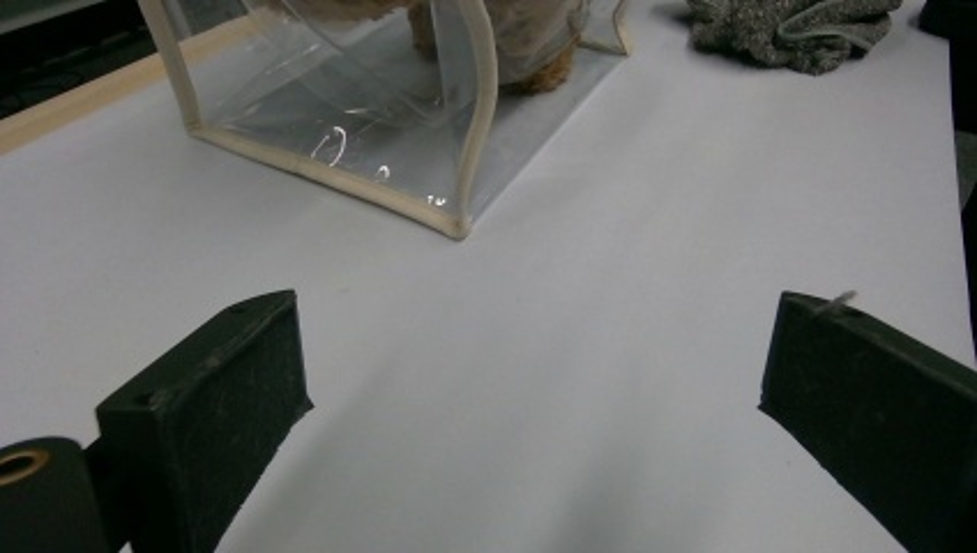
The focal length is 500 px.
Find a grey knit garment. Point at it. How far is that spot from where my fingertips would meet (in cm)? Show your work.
Where the fingertips would meet: at (531, 309), depth ~ 11.4 cm
Grey knit garment: at (803, 35), depth ~ 36.7 cm
Forward = object depth - fingertip depth = 36.7 - 11.4 = 25.3 cm
Right of the fingertips ~ 22.3 cm
Down from the fingertips ~ -18.6 cm
Straight-line distance = sqrt(forward**2 + right**2 + down**2) = sqrt(25.3**2 + 22.3**2 + (-18.6)**2) = 38.5 cm
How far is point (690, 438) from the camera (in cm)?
18.9
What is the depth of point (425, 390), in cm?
20.2
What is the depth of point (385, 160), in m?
0.304
